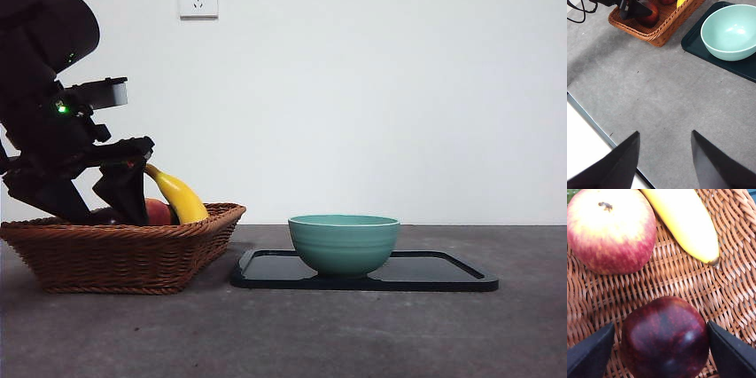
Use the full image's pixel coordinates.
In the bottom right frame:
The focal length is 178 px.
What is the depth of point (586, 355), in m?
0.085
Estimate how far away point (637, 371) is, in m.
0.106
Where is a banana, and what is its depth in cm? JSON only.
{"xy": [684, 222], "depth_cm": 16.0}
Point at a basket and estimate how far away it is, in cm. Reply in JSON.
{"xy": [737, 291], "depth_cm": 16.9}
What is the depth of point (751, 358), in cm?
7.7
